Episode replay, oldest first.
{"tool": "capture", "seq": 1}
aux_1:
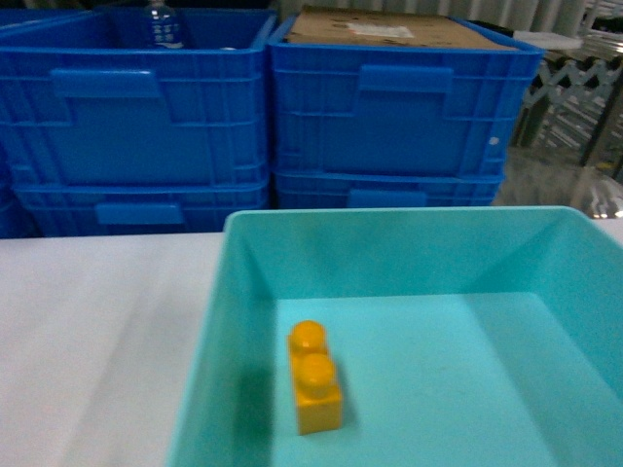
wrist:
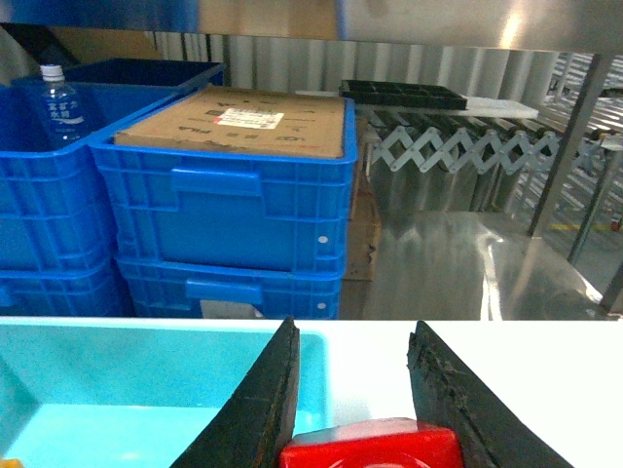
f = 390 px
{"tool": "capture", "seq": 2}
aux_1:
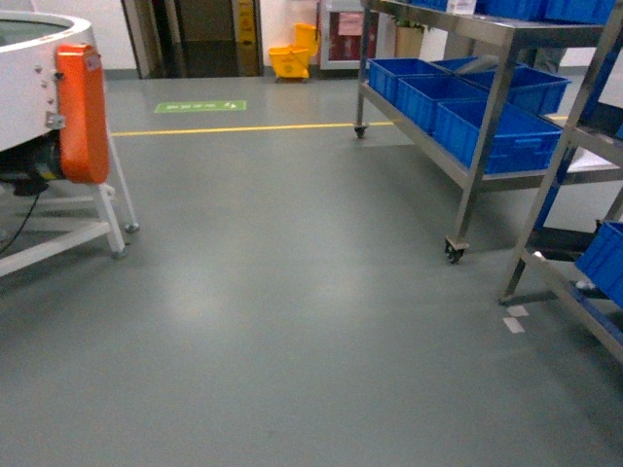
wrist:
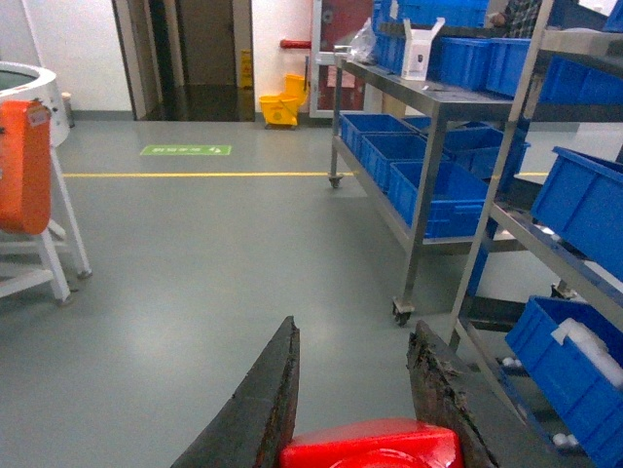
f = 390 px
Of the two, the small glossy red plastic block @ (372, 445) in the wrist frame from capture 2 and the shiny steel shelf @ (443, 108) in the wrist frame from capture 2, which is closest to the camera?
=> The small glossy red plastic block.
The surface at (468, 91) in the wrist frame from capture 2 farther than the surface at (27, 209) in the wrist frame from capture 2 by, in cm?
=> 19.9 cm.
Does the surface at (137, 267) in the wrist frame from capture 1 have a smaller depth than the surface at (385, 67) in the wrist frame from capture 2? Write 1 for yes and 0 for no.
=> 1
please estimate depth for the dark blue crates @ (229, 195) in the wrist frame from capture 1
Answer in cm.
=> 47.5 cm.
